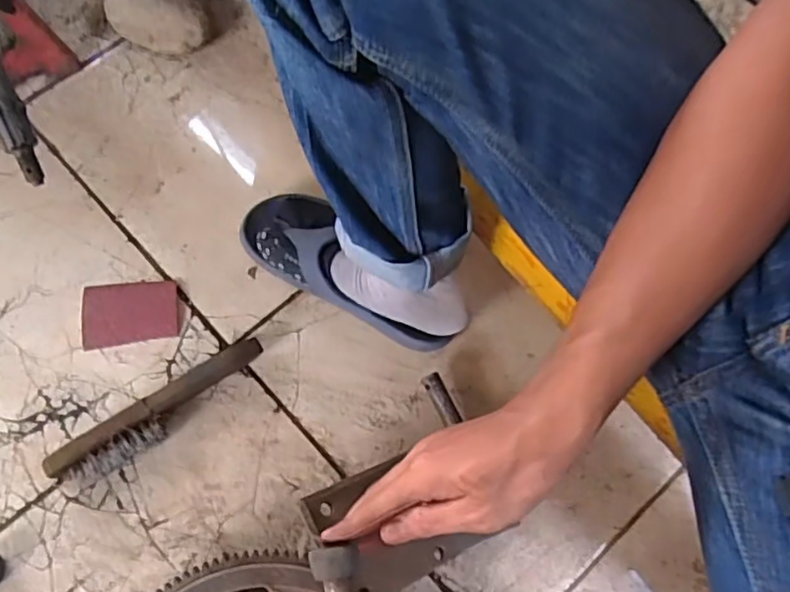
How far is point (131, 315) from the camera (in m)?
0.68
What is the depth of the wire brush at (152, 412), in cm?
63.4
